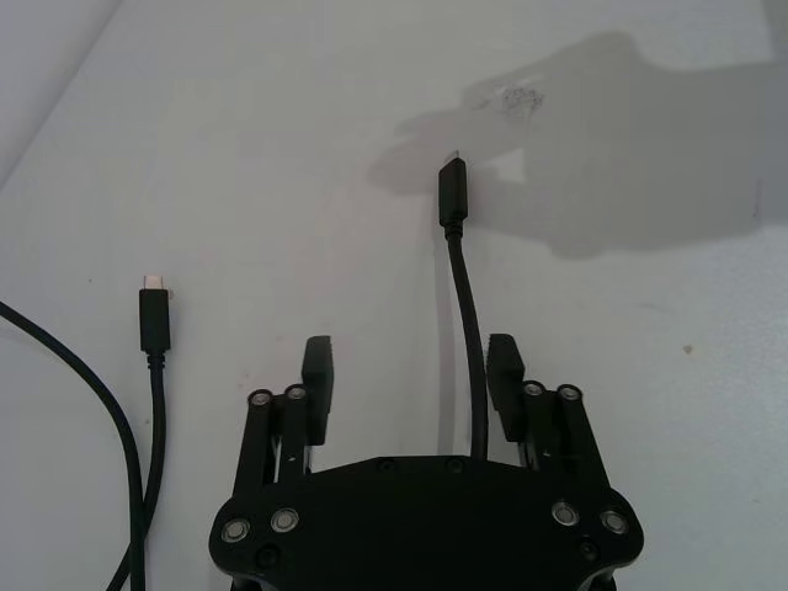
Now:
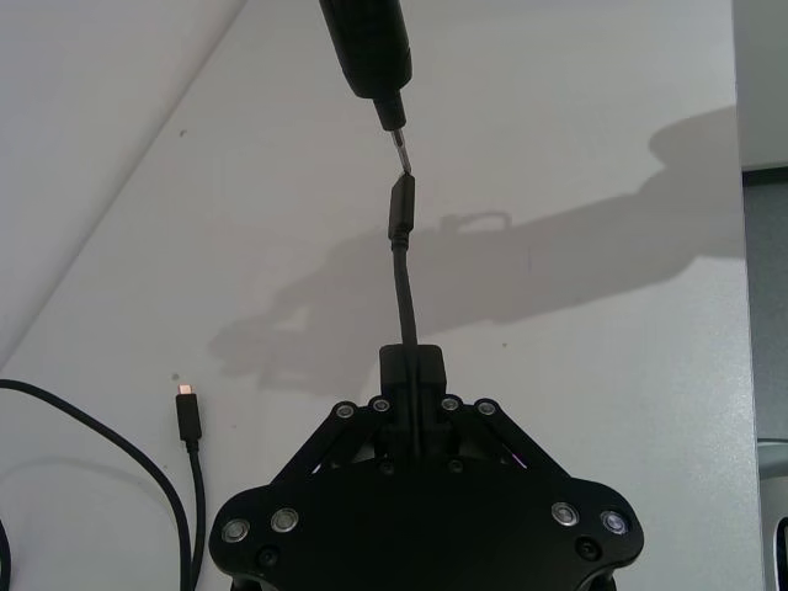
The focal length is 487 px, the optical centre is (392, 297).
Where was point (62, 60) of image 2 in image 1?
out of view
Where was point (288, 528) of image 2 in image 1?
on the gripper
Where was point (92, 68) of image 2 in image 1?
out of view
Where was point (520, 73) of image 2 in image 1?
out of view
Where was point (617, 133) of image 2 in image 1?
out of view
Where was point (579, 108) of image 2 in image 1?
out of view
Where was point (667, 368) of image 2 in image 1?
out of view
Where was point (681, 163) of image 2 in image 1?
out of view
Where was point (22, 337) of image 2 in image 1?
out of view
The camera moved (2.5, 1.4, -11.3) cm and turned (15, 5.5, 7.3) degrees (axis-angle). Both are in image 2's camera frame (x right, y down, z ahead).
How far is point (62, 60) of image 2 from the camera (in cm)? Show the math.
In image 1: out of view, so can't triangulate
Estimated depth ~ 37.9 cm
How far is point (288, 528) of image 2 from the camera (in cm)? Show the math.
In image 1: it moves with the camera, so can't triangulate
Estimated depth ~ 10.1 cm
